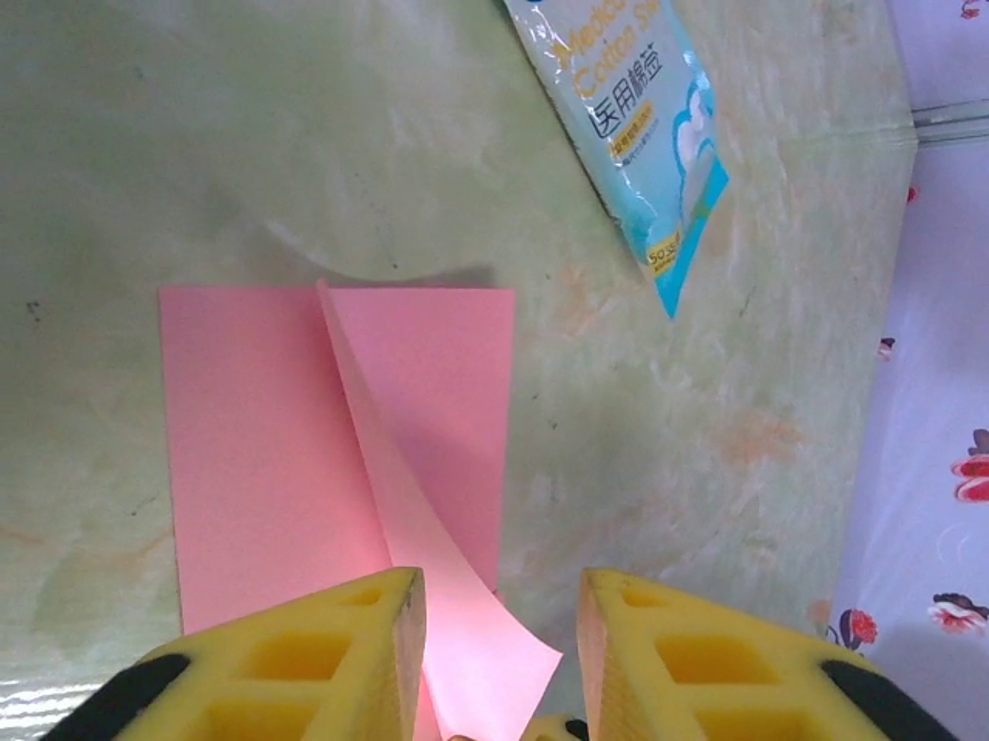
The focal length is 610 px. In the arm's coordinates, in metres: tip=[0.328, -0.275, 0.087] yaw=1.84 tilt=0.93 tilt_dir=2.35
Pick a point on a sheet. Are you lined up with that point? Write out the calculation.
Sheet: pixel (261, 448)
Where the gripper would land if it went straight down: (269, 472)
Gap right in the picture ≈ -0.001 m
Gap up in the picture ≈ 0.007 m
Picture right, in the arm's axes = (cos(yaw), sin(yaw)) = (cos(1.84), sin(1.84)) = (-0.266, 0.964)
Picture up, in the arm's axes = (-sin(yaw), cos(yaw)) = (-0.964, -0.266)
Move = gap right * picture right + gap up * picture up = -0.001 * (-0.266, 0.964) + 0.007 * (-0.964, -0.266) = (-0.006, -0.003) m
New position = tip + move = (0.328, -0.275) + (-0.006, -0.003) = (0.322, -0.278) m
Distance to move = sqrt((-0.006)^2 + (-0.003)^2) = 0.007 m
Lined up (within 0.02 m)? 0.007 < 0.02, so yes
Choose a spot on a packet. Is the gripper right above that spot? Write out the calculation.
Packet: pixel (632, 124)
Where the gripper would land if it went straight down: (269, 472)
Gap right in the picture ≈ 0.117 m
Gap up in the picture ≈ 0.101 m
Picture right, in the arm's axes = (cos(yaw), sin(yaw)) = (cos(1.84), sin(1.84)) = (-0.266, 0.964)
Picture up, in the arm's axes = (-sin(yaw), cos(yaw)) = (-0.964, -0.266)
Move = gap right * picture right + gap up * picture up = 0.117 * (-0.266, 0.964) + 0.101 * (-0.964, -0.266) = (-0.128, 0.086) m
New position = tip + move = (0.328, -0.275) + (-0.128, 0.086) = (0.200, -0.189) m
Distance to move = sqrt((-0.128)^2 + 0.086^2) = 0.154 m
Lined up (within 0.02 m)? 0.154 >= 0.02, so no
